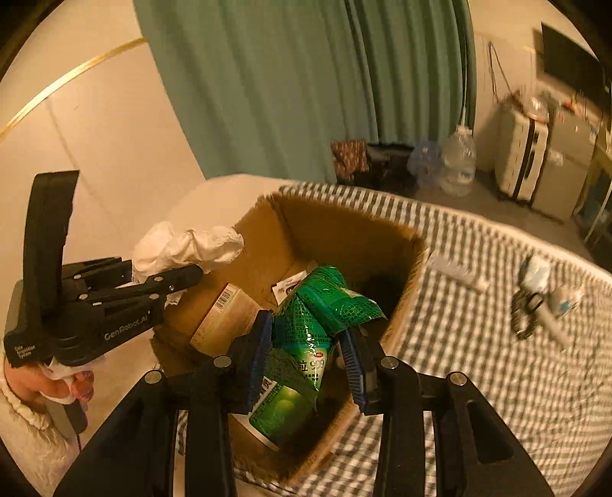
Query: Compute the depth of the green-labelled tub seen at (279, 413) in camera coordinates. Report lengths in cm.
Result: 19.8
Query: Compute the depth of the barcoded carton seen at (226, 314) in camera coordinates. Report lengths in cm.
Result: 28.3
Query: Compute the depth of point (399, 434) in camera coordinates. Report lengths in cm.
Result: 4.5
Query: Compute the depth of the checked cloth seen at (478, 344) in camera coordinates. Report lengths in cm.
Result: 25.3
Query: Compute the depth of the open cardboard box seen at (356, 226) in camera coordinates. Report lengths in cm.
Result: 27.8
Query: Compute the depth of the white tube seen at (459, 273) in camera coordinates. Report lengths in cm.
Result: 32.0
